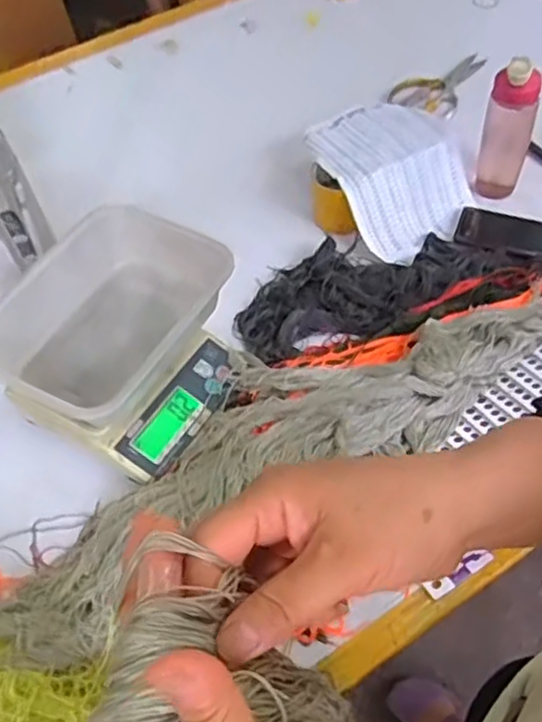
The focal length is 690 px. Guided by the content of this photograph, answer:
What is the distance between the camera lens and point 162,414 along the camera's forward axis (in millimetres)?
851

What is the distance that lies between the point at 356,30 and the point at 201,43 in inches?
15.01

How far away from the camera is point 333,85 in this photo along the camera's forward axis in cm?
169.1

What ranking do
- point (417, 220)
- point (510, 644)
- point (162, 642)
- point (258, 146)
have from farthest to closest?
point (258, 146) > point (510, 644) > point (417, 220) > point (162, 642)

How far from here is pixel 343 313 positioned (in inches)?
37.55

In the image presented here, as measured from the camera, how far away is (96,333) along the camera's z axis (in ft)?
2.92

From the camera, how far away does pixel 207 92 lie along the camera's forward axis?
1.53 metres

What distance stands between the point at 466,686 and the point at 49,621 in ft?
2.88

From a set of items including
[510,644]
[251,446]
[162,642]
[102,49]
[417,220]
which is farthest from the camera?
[102,49]

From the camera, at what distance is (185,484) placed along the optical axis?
772 mm

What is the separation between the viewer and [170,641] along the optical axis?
9.80 inches

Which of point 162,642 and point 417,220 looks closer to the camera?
point 162,642

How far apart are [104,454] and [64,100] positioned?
874 millimetres

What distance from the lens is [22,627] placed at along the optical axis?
67.1 cm

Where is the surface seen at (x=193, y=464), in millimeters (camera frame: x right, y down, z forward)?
(-86, 122, 785)

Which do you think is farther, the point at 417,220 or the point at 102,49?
the point at 102,49

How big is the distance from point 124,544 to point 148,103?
1028mm

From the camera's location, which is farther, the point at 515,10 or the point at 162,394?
the point at 515,10

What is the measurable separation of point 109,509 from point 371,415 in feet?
1.05

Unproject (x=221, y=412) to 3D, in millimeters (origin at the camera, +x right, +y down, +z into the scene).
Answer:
(-58, 68, 842)

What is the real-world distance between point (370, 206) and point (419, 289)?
0.16 m

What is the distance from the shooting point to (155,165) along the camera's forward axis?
1553 millimetres

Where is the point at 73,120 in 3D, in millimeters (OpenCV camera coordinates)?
(-372, -448, 1458)
